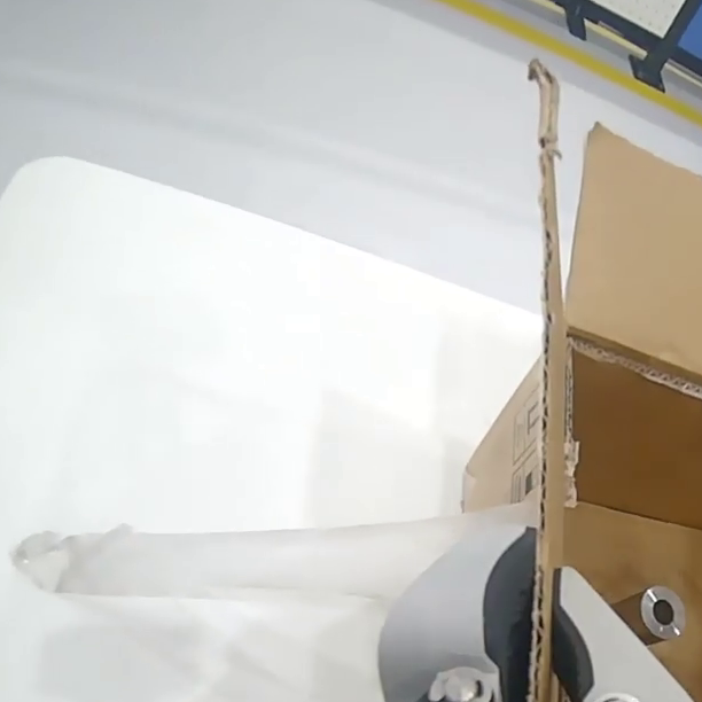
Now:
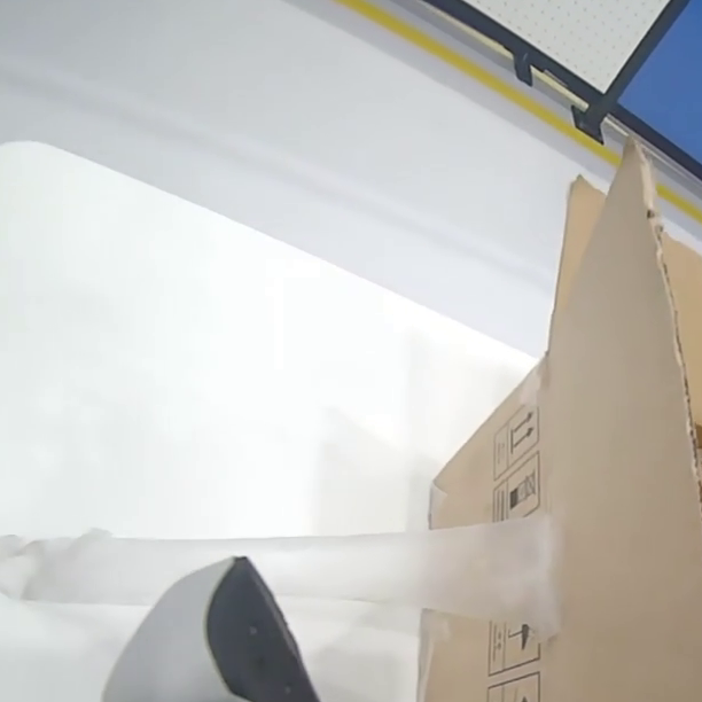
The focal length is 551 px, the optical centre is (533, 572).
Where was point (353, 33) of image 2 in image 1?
[400, 10]
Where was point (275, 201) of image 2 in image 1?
[330, 190]
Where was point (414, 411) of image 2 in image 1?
[438, 389]
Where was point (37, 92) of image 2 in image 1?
[103, 109]
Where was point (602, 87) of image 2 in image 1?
[661, 31]
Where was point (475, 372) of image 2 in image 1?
[503, 344]
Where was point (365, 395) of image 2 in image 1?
[386, 376]
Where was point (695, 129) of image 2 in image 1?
out of view
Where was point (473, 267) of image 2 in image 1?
[529, 236]
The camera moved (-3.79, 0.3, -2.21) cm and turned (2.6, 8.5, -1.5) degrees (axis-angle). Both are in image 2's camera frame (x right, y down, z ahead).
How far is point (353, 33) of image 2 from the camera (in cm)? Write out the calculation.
Match in image 1: (400, 10)
Lens distortion: too large to triangulate
Depth by eye: about 147.8 cm
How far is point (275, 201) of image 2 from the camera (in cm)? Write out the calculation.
Match in image 1: (330, 190)
Lens distortion: too large to triangulate
Depth by eye: about 116.8 cm
